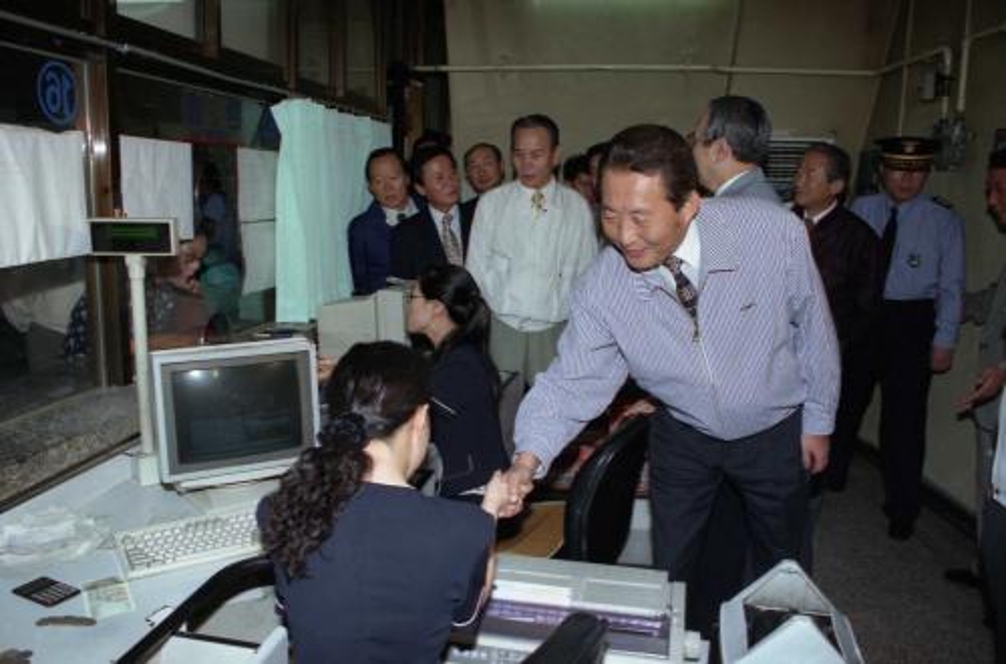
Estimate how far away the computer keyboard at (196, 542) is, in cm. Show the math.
Opposite edges: (120, 555), (257, 528)
Physical span ≈ 27.8 cm
Span in the image = √((257 - 120)² + (555 - 528)²) = 140 px
Focal length ≈ 830 px
Distance from the camera = focal length × physical span / span in the image = 830 × 27.8 / 140 = 164.8 cm
